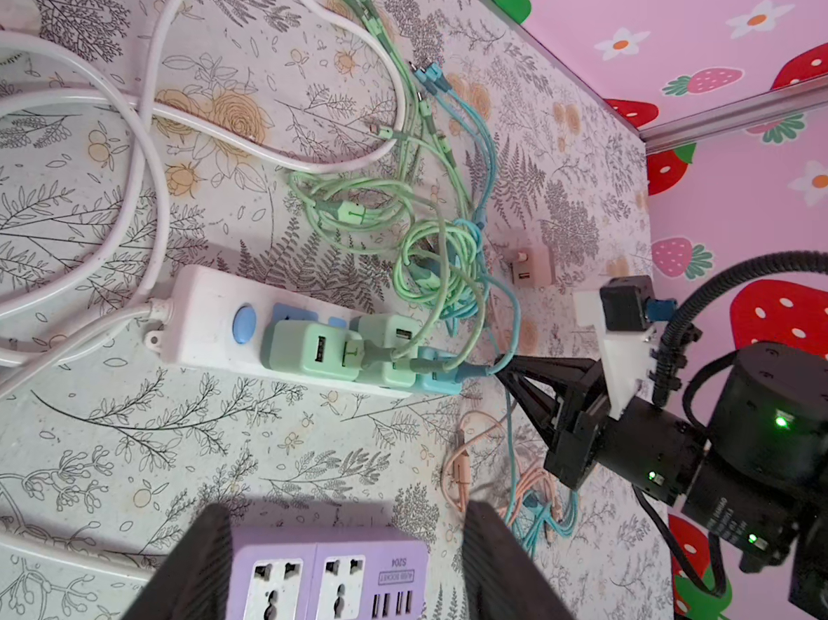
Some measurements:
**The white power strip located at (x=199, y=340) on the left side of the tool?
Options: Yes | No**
Yes

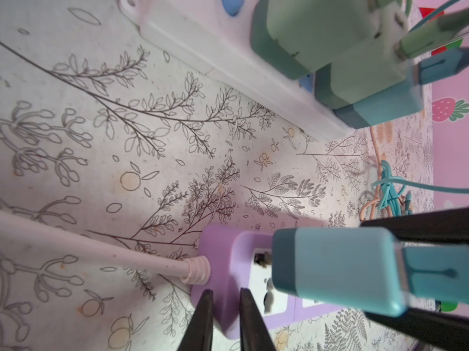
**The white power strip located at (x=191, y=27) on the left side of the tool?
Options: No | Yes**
Yes

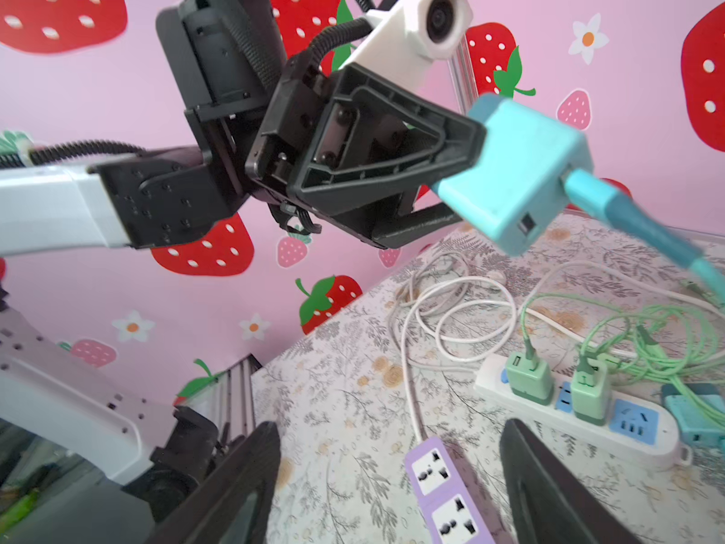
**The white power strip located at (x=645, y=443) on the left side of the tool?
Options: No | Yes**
No

